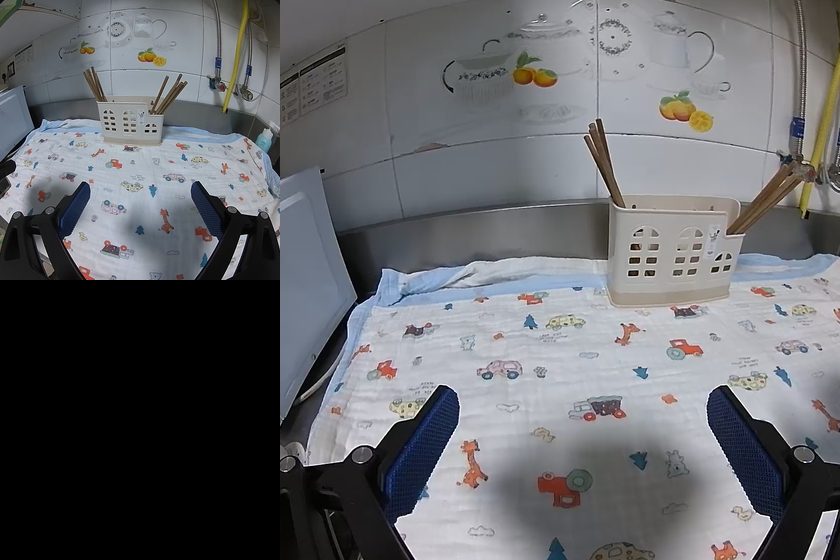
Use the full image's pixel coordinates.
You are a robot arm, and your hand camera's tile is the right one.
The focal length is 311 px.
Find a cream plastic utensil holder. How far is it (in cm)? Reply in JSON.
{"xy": [673, 251], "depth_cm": 38.5}
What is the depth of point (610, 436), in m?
0.27
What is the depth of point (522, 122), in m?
0.40
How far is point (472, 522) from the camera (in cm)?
18.8
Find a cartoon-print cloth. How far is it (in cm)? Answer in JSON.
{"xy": [580, 378], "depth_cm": 32.4}
